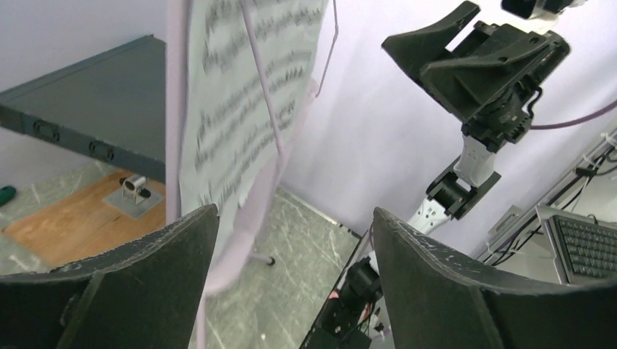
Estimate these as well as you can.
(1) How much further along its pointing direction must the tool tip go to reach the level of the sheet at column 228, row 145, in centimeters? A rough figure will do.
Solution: 5 cm
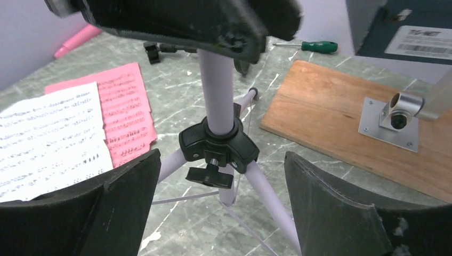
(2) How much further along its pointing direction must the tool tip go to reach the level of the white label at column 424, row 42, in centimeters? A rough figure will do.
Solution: 5 cm
